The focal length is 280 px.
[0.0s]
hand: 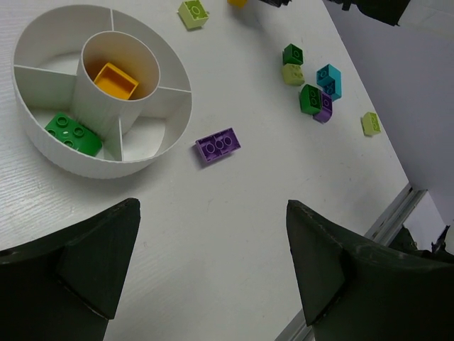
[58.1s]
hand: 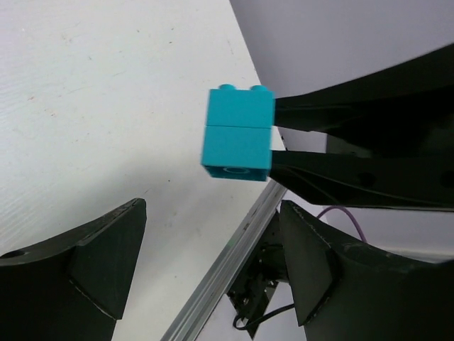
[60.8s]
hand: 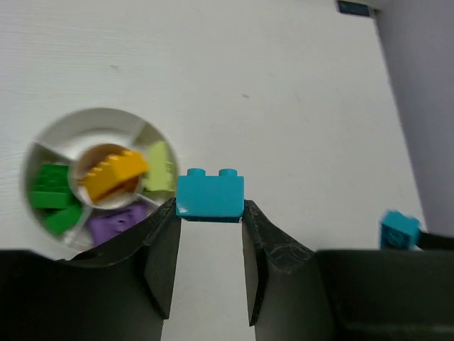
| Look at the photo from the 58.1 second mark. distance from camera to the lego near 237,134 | 13.3 centimetres. |
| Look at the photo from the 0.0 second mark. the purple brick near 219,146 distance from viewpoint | 38.5 centimetres. |
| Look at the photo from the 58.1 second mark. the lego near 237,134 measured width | 3.2 centimetres. |
